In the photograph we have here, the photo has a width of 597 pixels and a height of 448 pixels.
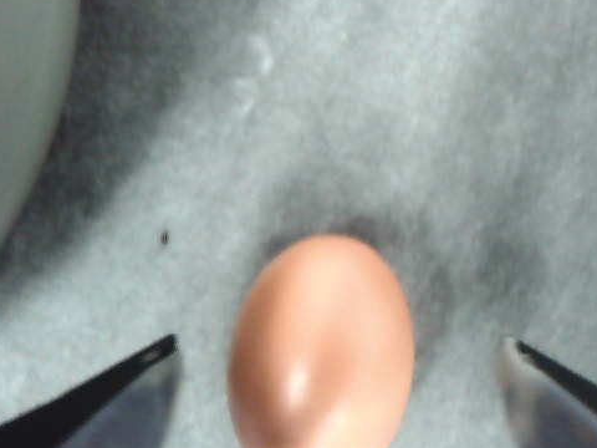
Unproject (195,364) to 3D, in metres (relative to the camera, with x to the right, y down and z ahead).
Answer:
(-0.029, 0.040, 0.160)

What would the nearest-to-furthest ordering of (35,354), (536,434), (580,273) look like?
(536,434), (580,273), (35,354)

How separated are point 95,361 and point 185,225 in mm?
47

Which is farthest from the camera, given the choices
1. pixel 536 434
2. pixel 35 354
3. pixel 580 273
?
pixel 35 354

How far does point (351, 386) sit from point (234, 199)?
67mm

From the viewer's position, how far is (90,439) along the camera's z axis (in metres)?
0.092

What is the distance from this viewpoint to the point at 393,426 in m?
0.125

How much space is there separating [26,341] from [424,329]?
0.375ft

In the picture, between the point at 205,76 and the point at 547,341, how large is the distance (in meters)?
0.121

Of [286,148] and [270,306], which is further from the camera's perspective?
[286,148]

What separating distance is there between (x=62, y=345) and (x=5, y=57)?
85 millimetres

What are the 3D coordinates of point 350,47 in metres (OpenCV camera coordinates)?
(0.015, -0.050, 0.160)

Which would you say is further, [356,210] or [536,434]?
[356,210]

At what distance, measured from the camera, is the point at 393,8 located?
15.9cm

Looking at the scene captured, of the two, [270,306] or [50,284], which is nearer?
[270,306]

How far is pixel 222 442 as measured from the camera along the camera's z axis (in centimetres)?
15.8

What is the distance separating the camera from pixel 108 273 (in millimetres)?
166

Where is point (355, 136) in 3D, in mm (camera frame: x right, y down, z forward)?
(16, -25, 158)

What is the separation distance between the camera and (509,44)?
153 mm

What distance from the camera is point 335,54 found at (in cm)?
16.0

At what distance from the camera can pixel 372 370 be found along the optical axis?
0.392ft

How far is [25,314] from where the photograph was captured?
0.169m

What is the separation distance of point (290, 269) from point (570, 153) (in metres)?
0.083
